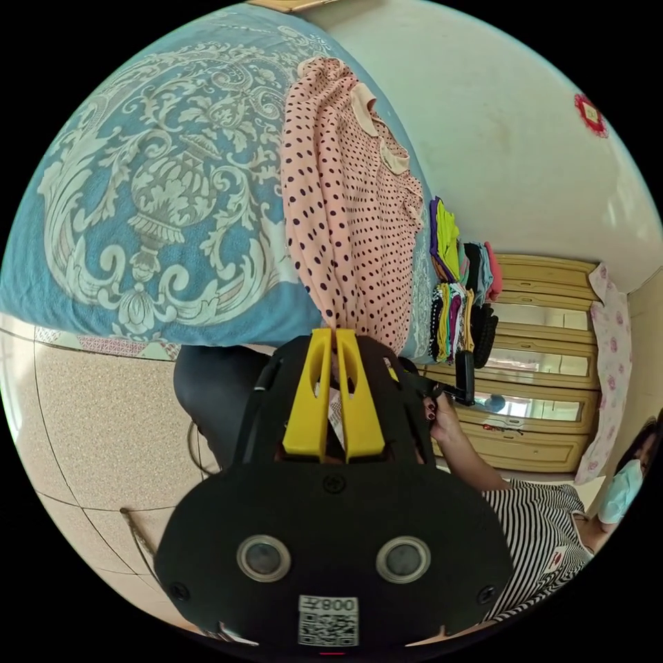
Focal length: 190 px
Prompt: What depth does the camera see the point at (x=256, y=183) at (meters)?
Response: 0.153 meters

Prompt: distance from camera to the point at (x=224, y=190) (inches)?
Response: 5.0 inches

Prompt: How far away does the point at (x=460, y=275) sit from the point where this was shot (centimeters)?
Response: 119.4 centimeters

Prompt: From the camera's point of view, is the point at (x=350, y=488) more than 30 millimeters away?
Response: yes

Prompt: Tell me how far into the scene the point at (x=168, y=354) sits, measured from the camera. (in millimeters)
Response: 546 millimeters

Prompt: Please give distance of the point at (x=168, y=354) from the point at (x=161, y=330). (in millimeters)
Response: 620 millimeters

